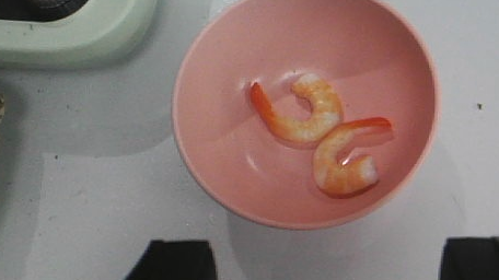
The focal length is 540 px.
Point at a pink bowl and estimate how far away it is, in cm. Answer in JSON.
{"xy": [289, 31], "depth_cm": 30.9}
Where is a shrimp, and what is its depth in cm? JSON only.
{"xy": [313, 89], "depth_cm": 32.1}
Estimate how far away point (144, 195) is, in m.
0.319
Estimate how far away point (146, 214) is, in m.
0.315
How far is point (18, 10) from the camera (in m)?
0.296
